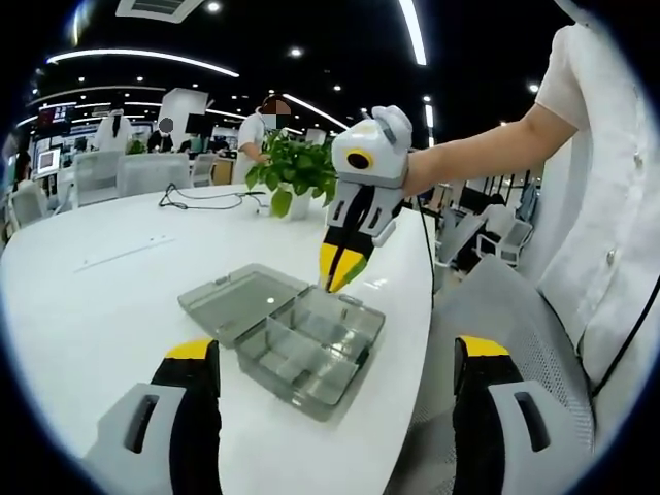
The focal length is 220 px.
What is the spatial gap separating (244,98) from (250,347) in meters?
5.837

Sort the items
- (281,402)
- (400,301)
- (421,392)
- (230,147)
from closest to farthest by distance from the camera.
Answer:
(281,402), (421,392), (400,301), (230,147)

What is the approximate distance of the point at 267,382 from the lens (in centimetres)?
19.0

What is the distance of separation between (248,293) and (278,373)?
13.0cm

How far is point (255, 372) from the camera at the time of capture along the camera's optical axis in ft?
0.646

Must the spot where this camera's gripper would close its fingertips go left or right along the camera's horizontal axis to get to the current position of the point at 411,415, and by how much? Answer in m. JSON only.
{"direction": "right", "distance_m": 0.082}

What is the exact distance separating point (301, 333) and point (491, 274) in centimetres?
31.2

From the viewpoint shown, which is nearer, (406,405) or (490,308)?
(406,405)

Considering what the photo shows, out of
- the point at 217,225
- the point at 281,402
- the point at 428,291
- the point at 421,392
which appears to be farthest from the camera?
the point at 217,225

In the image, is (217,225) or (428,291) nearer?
(428,291)

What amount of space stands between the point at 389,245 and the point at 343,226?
1.674 feet

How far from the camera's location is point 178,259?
0.354 m

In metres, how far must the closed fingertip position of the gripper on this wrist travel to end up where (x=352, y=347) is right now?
0.171

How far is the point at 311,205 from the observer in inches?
41.01

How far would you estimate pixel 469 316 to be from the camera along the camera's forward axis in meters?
0.278

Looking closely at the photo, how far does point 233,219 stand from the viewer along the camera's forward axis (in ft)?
2.083

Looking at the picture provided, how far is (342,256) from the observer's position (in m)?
0.217

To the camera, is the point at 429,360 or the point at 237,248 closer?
the point at 429,360

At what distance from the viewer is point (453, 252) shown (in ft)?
3.871

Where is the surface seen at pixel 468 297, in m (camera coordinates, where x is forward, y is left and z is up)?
(0.311, -0.227, -0.087)

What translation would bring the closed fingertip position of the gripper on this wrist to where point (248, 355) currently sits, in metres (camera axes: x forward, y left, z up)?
(0.057, 0.084, -0.043)

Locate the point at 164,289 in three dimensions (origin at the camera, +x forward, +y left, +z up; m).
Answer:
(0.266, 0.274, -0.069)

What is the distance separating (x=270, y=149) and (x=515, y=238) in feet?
8.051

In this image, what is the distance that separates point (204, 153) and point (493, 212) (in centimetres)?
438.5

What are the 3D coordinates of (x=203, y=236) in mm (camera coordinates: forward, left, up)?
(472, 327, 24)

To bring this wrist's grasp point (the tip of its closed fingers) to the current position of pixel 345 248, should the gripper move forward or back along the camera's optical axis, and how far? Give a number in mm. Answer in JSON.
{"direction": "forward", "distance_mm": 104}

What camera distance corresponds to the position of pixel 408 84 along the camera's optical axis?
3.113 metres
